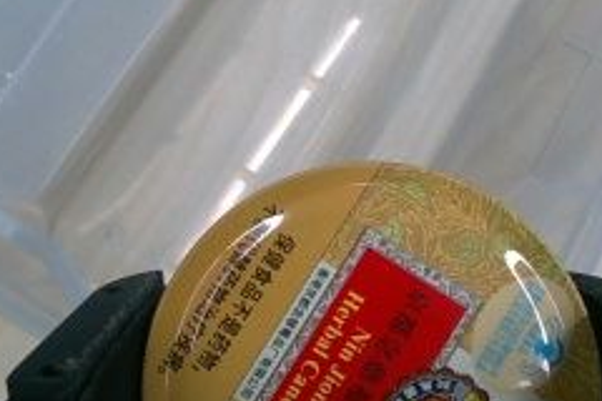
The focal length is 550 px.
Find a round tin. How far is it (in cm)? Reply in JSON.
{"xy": [374, 377], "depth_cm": 7.9}
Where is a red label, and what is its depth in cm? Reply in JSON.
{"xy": [390, 322], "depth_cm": 8.0}
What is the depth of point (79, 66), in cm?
25.5
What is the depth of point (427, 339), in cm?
7.9
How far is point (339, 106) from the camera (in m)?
0.25
